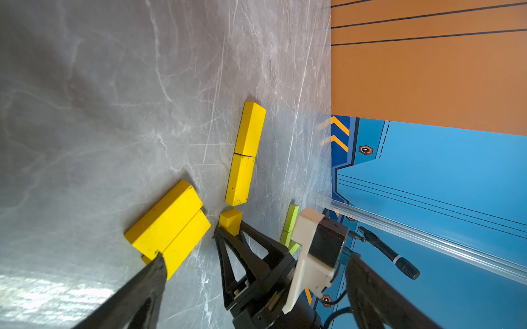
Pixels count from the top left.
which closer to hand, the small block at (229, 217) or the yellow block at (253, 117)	The small block.
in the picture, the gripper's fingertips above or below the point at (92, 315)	Above.
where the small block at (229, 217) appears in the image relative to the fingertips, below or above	Above.
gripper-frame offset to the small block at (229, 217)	1.4 inches left, 2.9 inches down and 4.5 inches forward.
